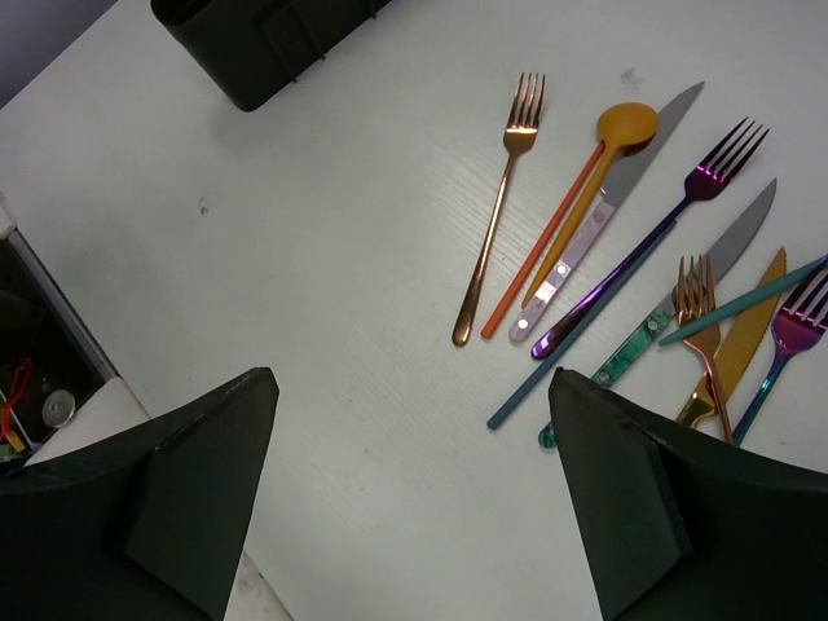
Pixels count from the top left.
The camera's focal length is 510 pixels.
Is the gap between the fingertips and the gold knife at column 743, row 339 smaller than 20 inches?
Yes
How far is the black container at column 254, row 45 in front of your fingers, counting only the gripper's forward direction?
13.3 inches
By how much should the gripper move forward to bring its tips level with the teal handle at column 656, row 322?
4.8 inches
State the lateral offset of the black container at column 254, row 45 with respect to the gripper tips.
Left 5.0 inches
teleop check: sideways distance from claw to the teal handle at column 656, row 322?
Right 6.1 inches
